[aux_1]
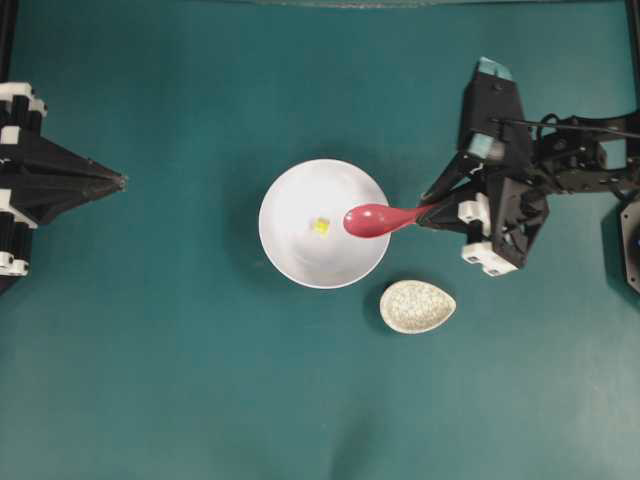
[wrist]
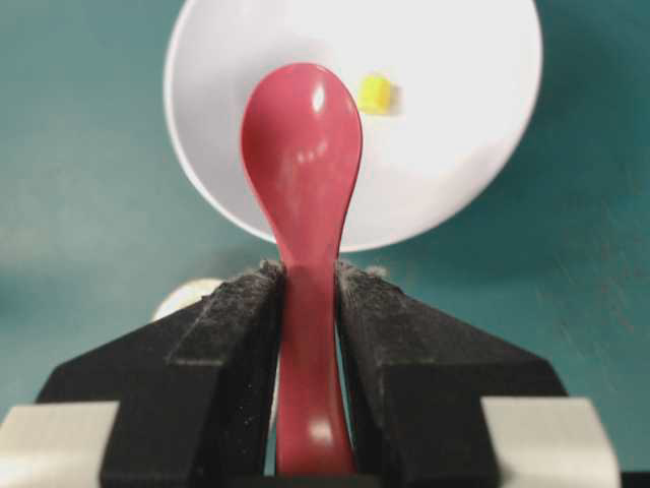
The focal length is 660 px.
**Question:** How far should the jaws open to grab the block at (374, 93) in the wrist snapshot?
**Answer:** About 1.4 centimetres

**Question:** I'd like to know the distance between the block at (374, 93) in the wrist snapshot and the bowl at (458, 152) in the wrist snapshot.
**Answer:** About 4.8 centimetres

